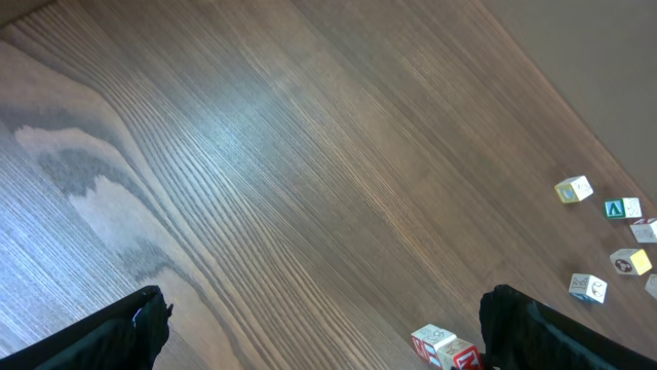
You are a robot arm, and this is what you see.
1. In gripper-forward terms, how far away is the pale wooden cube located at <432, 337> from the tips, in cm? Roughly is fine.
20 centimeters
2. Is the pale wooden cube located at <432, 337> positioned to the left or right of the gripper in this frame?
Right
